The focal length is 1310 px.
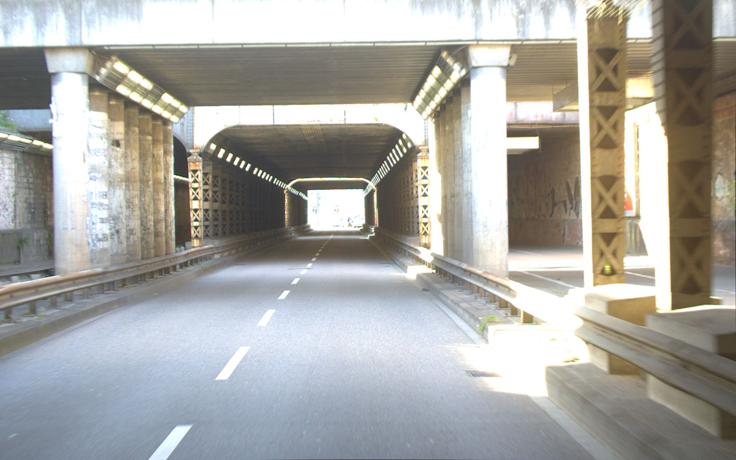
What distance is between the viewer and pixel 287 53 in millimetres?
25306

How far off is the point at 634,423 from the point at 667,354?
0.53 metres

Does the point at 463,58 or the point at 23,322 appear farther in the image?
the point at 463,58

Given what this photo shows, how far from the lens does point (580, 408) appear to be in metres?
10.3

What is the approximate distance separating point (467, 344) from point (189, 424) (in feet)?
23.7

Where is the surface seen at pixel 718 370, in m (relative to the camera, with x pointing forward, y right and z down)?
(7.73, 2.08, 0.85)

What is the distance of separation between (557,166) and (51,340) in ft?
138

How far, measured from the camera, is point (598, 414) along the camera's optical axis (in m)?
9.63

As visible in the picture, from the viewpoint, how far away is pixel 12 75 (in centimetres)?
2898

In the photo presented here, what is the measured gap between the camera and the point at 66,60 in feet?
79.2

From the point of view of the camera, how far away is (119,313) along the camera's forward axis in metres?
21.9

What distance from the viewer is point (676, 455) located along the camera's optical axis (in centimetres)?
775

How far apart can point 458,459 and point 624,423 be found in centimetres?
122

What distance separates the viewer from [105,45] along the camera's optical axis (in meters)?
23.9

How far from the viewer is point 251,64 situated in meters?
27.0

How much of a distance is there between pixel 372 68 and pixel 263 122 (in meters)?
17.7

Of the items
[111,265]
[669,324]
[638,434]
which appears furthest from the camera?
[111,265]

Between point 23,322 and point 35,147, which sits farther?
point 35,147

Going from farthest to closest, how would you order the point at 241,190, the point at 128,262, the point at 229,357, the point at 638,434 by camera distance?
1. the point at 241,190
2. the point at 128,262
3. the point at 229,357
4. the point at 638,434

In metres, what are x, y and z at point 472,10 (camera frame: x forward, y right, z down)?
(23.91, 1.95, -3.89)

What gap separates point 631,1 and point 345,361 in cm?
492

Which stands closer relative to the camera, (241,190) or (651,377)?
(651,377)

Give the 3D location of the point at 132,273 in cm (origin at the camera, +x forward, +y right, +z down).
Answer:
(2657, -471, 98)
